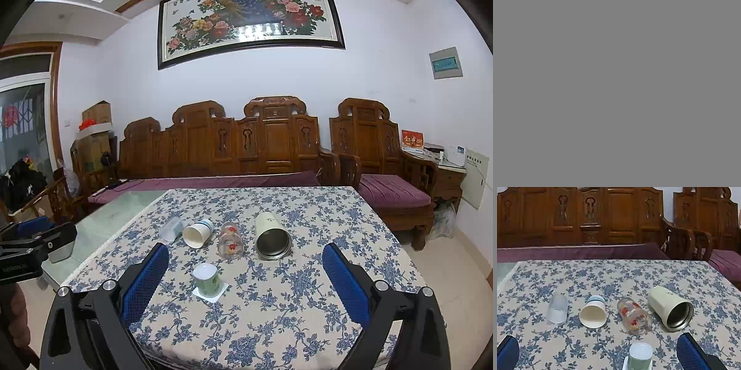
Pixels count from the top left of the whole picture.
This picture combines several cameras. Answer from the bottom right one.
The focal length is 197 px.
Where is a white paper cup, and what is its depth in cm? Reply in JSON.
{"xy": [593, 312], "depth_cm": 50.2}
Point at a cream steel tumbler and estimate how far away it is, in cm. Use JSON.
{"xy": [670, 308], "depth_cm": 46.5}
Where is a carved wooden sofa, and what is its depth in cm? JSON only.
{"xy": [566, 216], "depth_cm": 150.8}
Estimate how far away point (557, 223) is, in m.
1.521
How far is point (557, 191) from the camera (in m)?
1.458
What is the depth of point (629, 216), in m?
1.510
